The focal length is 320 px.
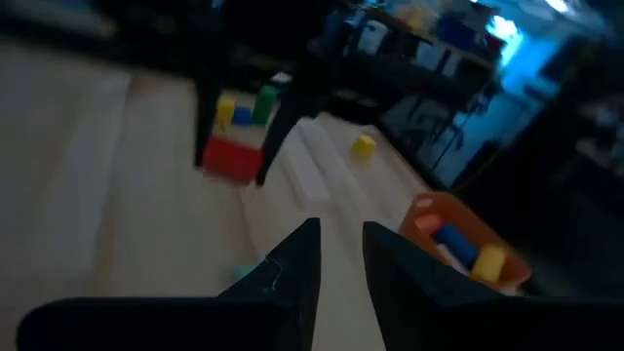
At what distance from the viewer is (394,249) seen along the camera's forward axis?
0.08m

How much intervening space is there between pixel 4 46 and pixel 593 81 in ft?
10.90

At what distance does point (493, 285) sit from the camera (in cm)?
36.5

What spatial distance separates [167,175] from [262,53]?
0.23 meters

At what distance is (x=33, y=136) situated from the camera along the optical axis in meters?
0.33

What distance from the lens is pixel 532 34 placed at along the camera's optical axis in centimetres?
282.9

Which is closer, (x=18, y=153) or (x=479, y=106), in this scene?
(x=18, y=153)

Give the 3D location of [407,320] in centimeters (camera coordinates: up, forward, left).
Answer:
(-3.1, 6.9, -2.0)

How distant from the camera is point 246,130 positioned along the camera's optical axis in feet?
1.70

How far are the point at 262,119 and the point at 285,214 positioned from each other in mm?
216

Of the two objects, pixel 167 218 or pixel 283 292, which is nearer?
pixel 283 292

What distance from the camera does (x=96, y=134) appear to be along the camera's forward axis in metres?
0.37

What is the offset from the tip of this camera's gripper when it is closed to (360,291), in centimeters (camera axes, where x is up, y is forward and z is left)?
(-10.3, 23.1, -3.7)

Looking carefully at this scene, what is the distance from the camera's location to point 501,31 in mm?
3032

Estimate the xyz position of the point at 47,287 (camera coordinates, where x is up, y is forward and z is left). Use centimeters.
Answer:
(-7.9, 22.8, 19.5)

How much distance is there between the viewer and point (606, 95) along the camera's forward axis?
2357mm

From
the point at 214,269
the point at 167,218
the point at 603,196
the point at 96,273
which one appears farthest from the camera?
the point at 603,196

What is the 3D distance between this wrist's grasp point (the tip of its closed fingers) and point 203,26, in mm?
148

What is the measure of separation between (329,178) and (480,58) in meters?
3.34

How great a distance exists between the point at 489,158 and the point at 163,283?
2.96m

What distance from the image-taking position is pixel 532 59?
2796 mm

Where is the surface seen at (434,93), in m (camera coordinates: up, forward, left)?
(0.948, 3.517, -1.320)

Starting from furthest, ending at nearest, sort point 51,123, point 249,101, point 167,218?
point 249,101
point 51,123
point 167,218

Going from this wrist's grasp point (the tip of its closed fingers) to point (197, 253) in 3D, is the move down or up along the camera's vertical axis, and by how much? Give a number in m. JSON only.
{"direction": "down", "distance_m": 0.052}

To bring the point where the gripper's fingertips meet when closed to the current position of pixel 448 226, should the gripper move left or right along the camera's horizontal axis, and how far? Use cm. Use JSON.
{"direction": "right", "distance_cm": 18.3}

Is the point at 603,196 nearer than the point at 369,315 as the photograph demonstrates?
No

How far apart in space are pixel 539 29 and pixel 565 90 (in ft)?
2.13
